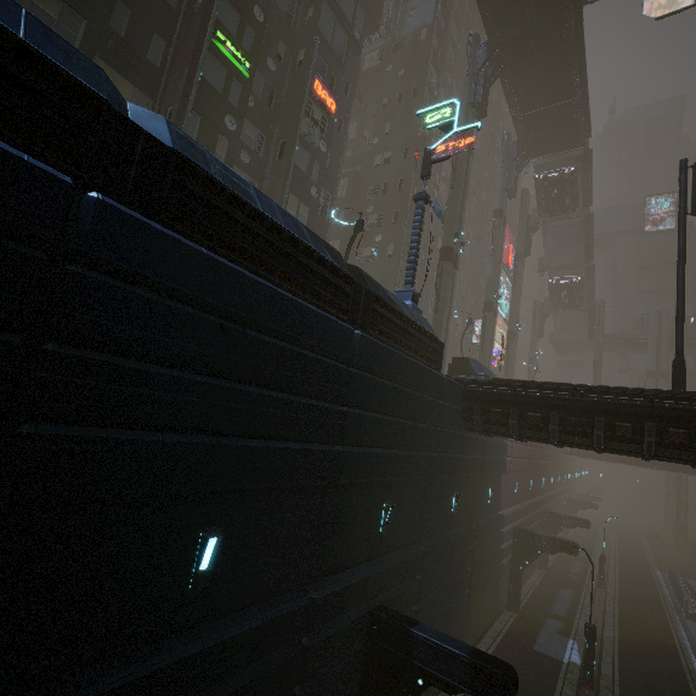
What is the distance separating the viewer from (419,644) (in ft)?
30.6

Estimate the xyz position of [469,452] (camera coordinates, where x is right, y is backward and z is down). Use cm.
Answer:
(524, -1672, 453)

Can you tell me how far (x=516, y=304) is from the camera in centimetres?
4259

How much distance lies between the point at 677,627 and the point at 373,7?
49.0m

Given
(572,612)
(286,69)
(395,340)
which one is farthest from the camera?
(572,612)

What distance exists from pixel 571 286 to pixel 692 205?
34.6m

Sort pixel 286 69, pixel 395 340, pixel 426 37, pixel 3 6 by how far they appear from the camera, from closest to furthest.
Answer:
pixel 3 6, pixel 395 340, pixel 286 69, pixel 426 37

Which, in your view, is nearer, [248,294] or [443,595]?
[248,294]

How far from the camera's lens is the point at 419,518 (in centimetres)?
1316

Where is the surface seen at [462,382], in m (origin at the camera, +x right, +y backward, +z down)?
(4.78, -16.30, 1.44)

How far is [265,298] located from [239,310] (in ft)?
2.03

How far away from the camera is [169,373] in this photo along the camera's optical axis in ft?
18.1

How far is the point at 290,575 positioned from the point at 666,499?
263 feet

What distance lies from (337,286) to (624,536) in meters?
68.1

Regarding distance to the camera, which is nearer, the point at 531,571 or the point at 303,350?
the point at 303,350

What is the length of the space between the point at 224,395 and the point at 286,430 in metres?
1.65

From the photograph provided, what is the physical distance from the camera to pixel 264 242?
7756 mm

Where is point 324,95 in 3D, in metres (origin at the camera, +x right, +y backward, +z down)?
(-1.40, -23.46, -14.99)

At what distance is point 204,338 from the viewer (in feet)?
19.5

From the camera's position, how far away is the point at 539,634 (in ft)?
69.0

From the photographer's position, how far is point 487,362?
3413cm

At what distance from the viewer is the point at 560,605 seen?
84.4 feet
